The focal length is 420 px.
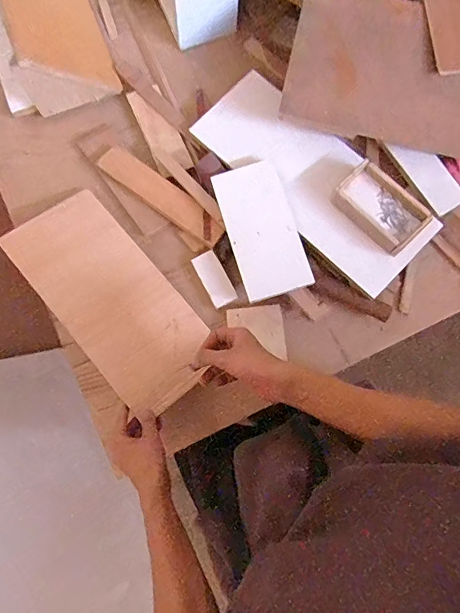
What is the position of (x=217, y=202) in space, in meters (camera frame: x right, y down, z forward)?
(-0.021, -0.177, 0.714)

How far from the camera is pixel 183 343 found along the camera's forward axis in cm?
68.9

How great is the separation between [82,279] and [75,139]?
27.8 cm

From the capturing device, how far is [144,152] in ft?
2.500

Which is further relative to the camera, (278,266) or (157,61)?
(157,61)

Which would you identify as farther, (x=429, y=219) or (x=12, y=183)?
(x=12, y=183)

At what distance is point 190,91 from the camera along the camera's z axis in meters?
0.789

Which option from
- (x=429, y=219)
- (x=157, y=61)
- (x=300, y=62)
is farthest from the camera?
(x=157, y=61)

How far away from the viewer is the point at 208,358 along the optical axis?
0.533 metres

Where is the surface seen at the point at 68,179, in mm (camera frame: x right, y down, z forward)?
(-290, -228, 758)

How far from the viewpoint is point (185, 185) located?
740 millimetres

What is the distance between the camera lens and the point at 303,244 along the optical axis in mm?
694

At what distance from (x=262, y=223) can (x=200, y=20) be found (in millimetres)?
396

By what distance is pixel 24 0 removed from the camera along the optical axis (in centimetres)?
77.7

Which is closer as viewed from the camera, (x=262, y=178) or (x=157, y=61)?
(x=262, y=178)

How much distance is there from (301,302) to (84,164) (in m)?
0.463

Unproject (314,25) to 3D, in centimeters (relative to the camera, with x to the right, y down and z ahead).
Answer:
(14.2, -47.0, 70.5)

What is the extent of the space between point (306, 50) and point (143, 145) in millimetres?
325

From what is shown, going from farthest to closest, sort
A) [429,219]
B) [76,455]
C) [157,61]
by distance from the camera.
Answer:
[76,455] > [157,61] > [429,219]

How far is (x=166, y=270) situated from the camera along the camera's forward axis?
73.9 centimetres

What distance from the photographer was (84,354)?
2.219 feet

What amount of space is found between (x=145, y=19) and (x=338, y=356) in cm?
74.4

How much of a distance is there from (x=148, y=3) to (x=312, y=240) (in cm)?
58.8
